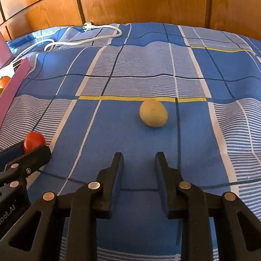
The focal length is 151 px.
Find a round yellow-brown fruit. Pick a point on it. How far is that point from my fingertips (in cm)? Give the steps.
Where the fingertips would meet: at (139, 157), depth ≈ 12.9 cm
Round yellow-brown fruit: at (153, 113), depth ≈ 13.7 cm
Forward = object depth − fingertip depth = 13.7 − 12.9 = 0.8 cm
Right of the fingertips ≈ 1.3 cm
Down from the fingertips ≈ -3.9 cm
Distance = √(forward² + right² + down²) = √(0.8² + 1.3² + (-3.9)²) = 4.2 cm
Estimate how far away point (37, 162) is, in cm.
10.7
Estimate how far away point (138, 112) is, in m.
0.162
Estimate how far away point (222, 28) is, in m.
0.356
